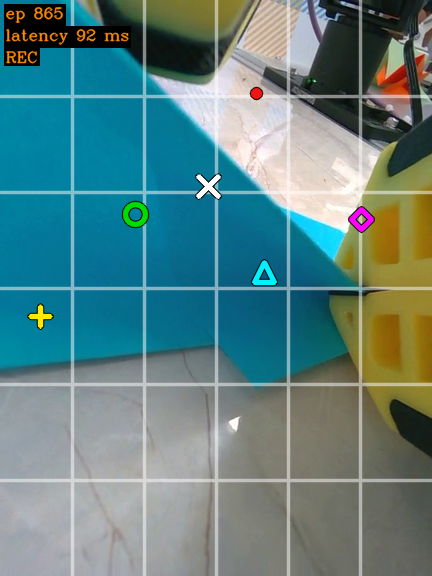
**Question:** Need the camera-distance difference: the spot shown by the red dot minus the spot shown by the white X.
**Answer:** 26.1 cm

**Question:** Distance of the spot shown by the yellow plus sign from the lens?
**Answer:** 5.9 cm

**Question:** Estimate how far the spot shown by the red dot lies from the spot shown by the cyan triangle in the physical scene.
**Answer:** 30.6 cm

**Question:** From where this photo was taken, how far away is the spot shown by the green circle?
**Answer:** 6.1 cm

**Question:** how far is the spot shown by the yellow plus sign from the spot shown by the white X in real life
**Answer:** 3.6 cm

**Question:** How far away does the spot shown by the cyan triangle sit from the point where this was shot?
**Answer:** 7.2 cm

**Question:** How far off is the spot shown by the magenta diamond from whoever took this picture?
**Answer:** 7.1 cm

